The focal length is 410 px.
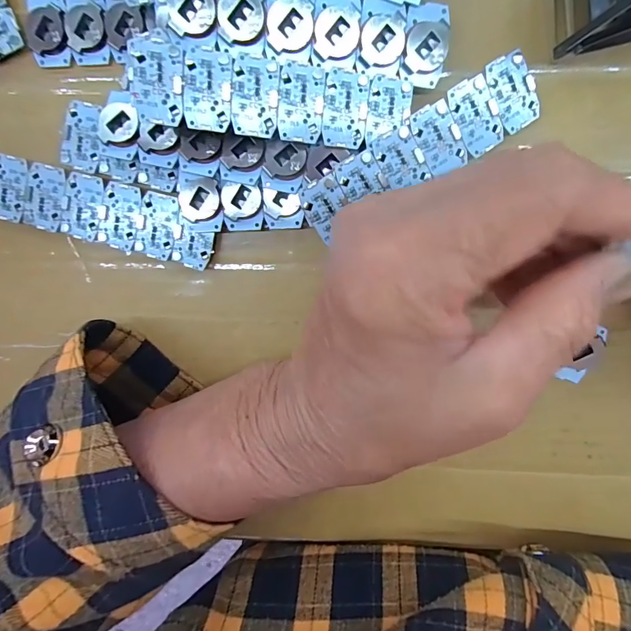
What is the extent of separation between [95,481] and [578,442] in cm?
20.8

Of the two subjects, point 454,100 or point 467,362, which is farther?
point 454,100

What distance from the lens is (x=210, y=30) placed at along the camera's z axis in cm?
15.3

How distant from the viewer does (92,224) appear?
19.6 cm

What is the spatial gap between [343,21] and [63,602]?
243 millimetres

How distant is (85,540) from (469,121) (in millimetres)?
213

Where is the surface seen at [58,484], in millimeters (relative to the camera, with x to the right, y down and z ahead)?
(-88, 58, 149)

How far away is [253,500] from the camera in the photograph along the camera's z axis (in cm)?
14.0

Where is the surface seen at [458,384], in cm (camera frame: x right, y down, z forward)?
(3.8, 1.8, 10.7)

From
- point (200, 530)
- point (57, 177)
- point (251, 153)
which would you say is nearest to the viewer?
point (200, 530)

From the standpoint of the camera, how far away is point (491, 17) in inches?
6.48

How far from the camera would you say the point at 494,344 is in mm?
111

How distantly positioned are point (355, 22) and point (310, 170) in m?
0.058

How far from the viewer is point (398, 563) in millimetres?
201

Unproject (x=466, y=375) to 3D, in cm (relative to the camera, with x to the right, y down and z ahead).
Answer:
(4.1, 1.6, 10.7)

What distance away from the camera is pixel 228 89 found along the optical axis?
6.23 inches

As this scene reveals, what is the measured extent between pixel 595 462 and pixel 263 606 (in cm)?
17.3

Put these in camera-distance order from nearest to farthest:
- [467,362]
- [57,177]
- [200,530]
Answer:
1. [467,362]
2. [200,530]
3. [57,177]

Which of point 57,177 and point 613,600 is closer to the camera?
point 613,600

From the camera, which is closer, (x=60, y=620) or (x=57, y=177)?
(x=60, y=620)

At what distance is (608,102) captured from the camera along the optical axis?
6.49 inches

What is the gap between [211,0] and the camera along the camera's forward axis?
0.488ft

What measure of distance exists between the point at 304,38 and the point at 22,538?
213mm
